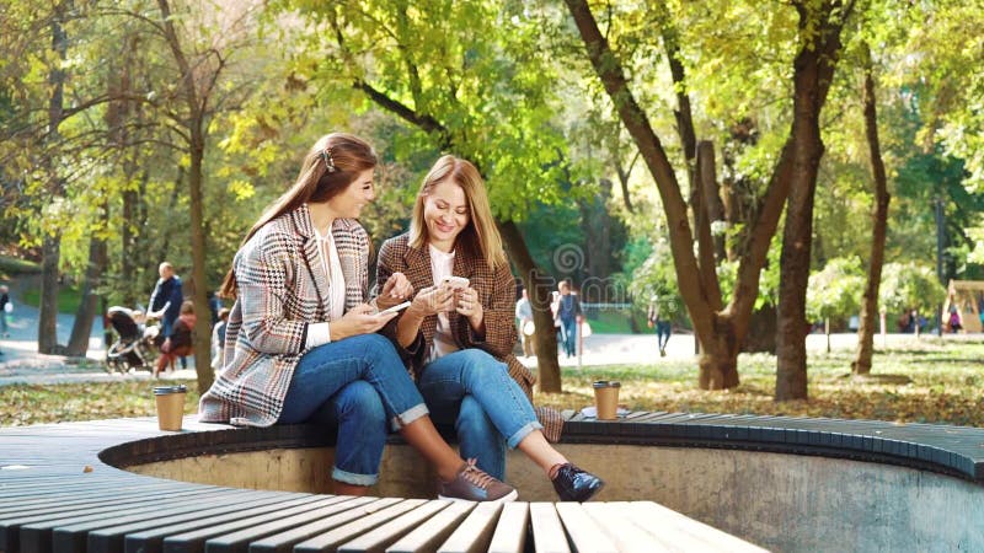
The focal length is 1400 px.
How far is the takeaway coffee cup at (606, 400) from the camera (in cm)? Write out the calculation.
Edges: (606, 380), (606, 420)
Physical size ≈ 18.2 cm
Size in the image = 420 − 380 = 40 px
Depth = focal length × physical size ÷ size in the image = 1400 × 18.2 ÷ 40 = 637.0 cm
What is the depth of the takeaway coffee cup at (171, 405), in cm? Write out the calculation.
Edges: (170, 385), (170, 431)
Physical size ≈ 19.4 cm
Size in the image = 431 − 385 = 46 px
Depth = focal length × physical size ÷ size in the image = 1400 × 19.4 ÷ 46 = 590.4 cm
